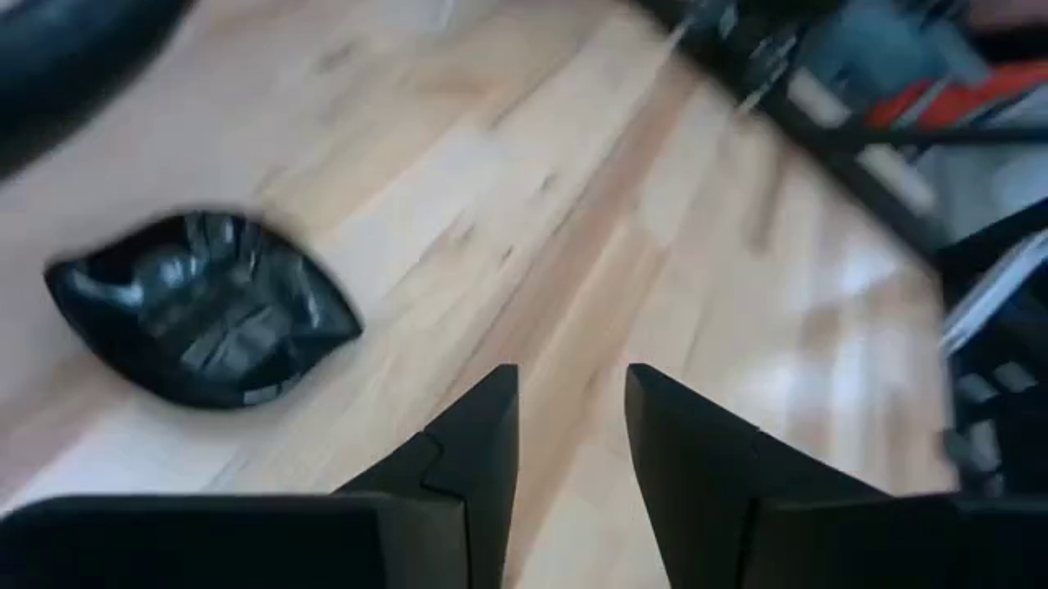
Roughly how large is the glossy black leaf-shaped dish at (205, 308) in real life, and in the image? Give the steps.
Actual span: about 8.7 cm
Edges: (144, 228), (274, 398)
Span in pixels = sqrt((274 - 144)^2 + (398 - 228)^2) = 214 px
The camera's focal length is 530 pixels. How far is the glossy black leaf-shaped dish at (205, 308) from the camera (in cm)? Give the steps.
Depth = focal length * actual span / span in pixels = 530 * 8.7 / 214 = 21.5 cm
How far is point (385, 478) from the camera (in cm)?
6.2
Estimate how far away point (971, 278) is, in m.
0.60
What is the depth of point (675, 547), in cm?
8.1
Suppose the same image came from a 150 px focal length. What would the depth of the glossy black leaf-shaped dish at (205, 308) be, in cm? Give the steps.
Depth = focal length * actual span / span in pixels = 150 * 8.7 / 214 = 6.1 cm
